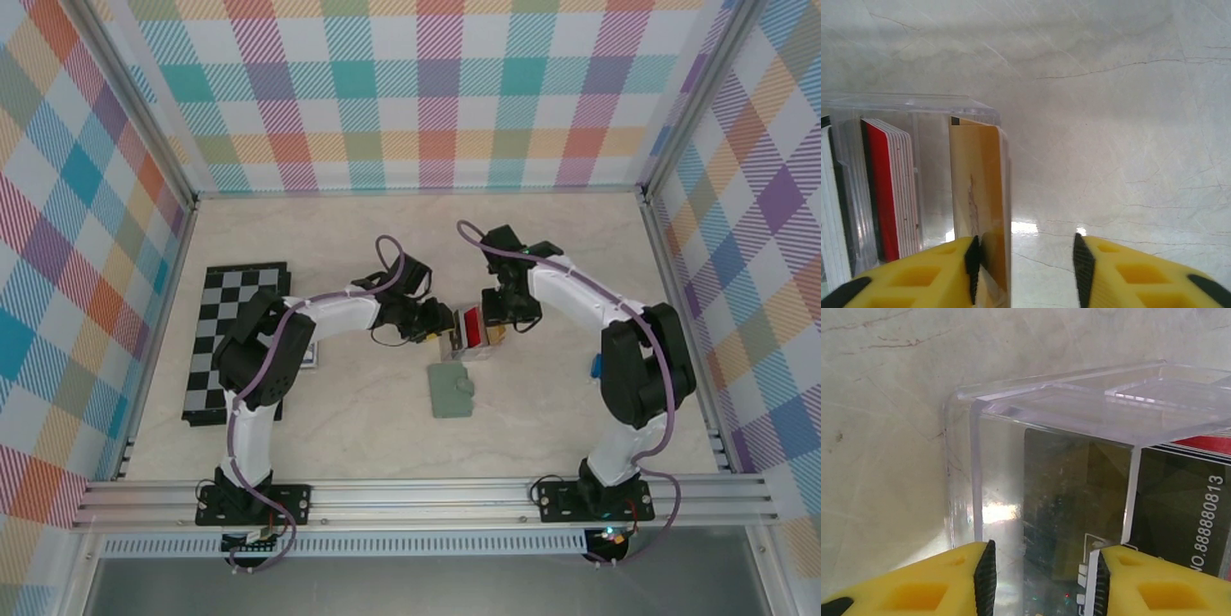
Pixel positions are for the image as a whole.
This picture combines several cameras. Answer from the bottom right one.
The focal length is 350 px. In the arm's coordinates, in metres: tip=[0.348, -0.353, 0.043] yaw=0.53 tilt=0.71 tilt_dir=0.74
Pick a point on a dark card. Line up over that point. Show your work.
Dark card: pixel (1057, 507)
Spot straight below the gripper: (994, 524)
Gap right in the image: about 0.012 m
Gap up in the image: about 0.008 m
Image right, in the arm's axes = (cos(yaw), sin(yaw)) = (cos(0.53), sin(0.53)) = (0.863, 0.506)
Image up, in the arm's axes = (-sin(yaw), cos(yaw)) = (-0.506, 0.863)
Move = gap right * image right + gap up * image up = 0.012 * (0.863, 0.506) + 0.008 * (-0.506, 0.863) = (0.006, 0.013) m
Target = tip + move = (0.348, -0.353) + (0.006, 0.013) = (0.354, -0.340) m
Length of the move = sqrt(0.006^2 + 0.013^2) = 0.014 m
Lined up before the move (within 0.02 m)? 0.014 < 0.02, so yes
